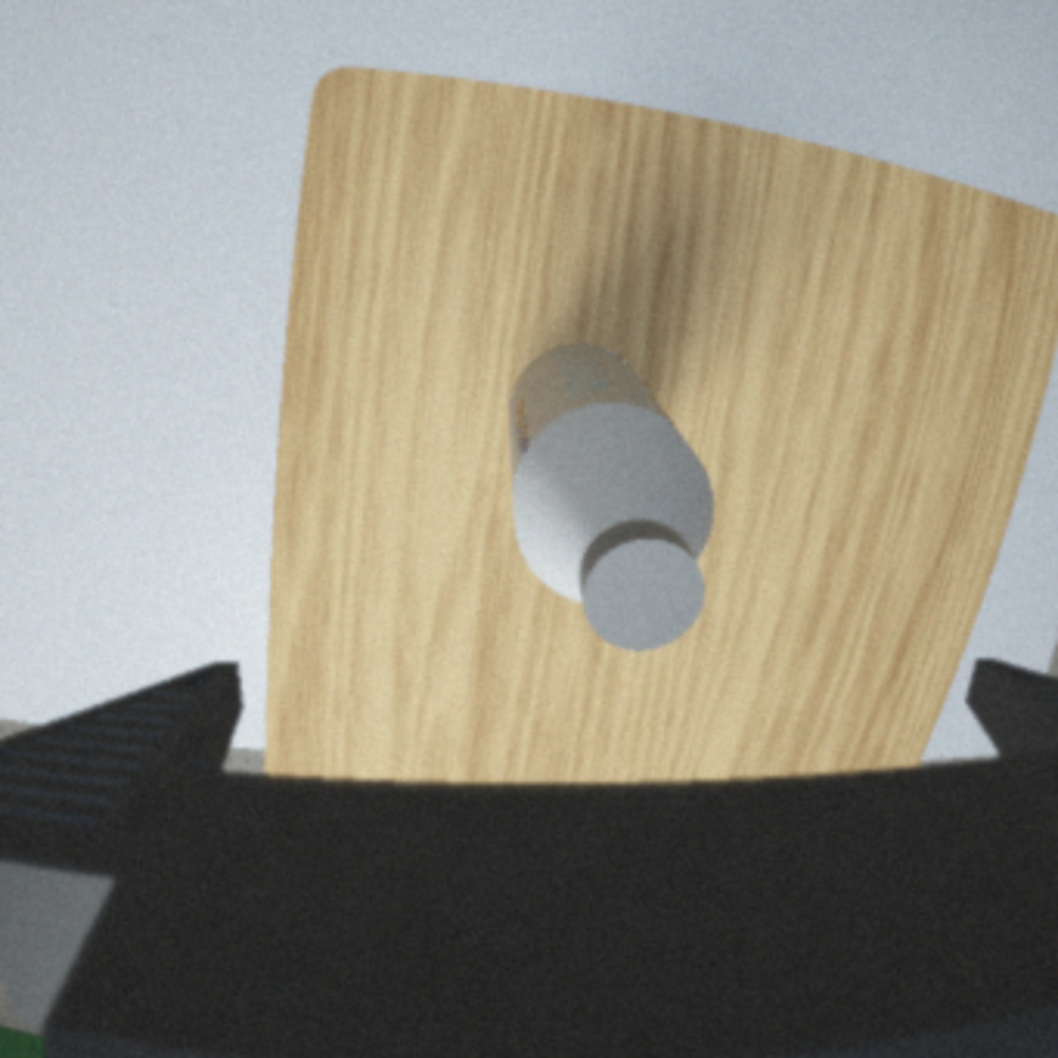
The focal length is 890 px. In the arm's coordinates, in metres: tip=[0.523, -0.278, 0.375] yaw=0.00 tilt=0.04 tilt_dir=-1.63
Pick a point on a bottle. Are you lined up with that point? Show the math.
Bottle: at (609, 494)
Going straight down, the gripper lands at: (533, 335)
Offset right in the picture: about 0.014 m
Offset up in the picture: about -0.018 m
Picture right, in the arm's axes = (cos(yaw), sin(yaw)) = (cos(0.00), sin(0.00)) = (1.000, 0.000)
Picture up, in the arm's axes = (-sin(yaw), cos(yaw)) = (0.000, 1.000)
Move = offset right * picture right + offset up * picture up = 0.014 * (1.000, 0.000) + (-0.018) * (0.000, 1.000) = (0.014, -0.018) m
Goal = tip + move = (0.523, -0.278) + (0.014, -0.018) = (0.537, -0.296) m
Length of the move = sqrt(0.014^2 + (-0.018)^2) = 0.023 m
Lined up (within 0.02 m)? 0.023 >= 0.02, so no
